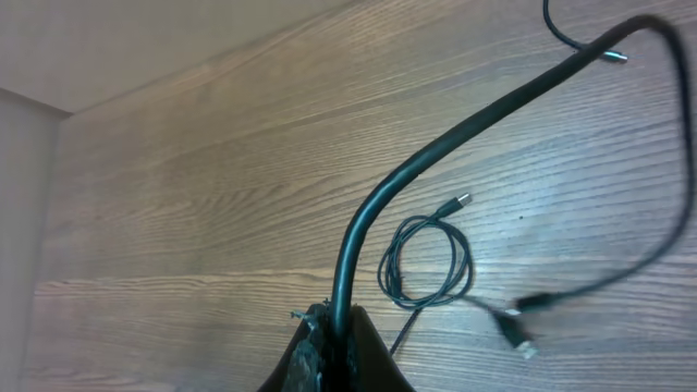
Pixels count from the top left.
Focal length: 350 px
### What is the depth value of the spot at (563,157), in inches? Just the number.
13.8

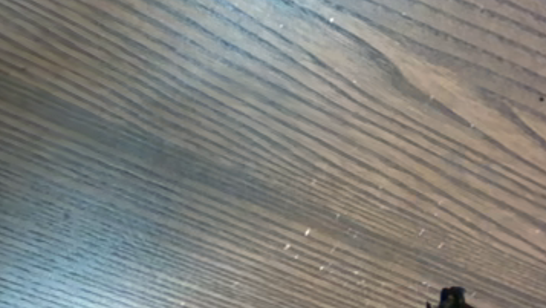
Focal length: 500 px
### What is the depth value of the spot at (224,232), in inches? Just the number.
8.1

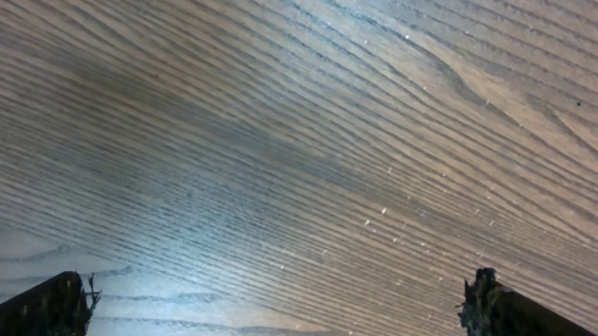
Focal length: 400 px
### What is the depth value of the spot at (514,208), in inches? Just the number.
8.9

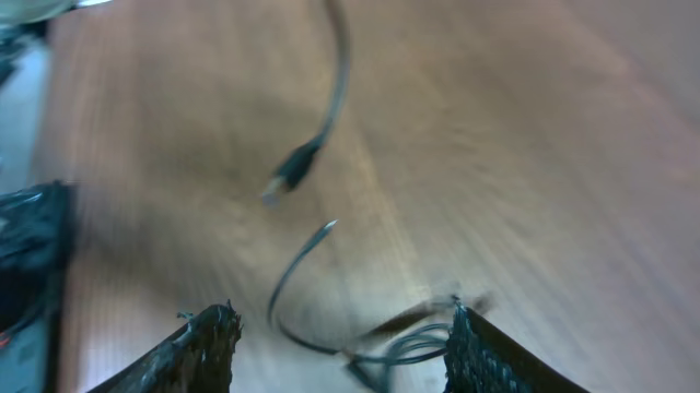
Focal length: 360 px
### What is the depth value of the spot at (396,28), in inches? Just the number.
21.1

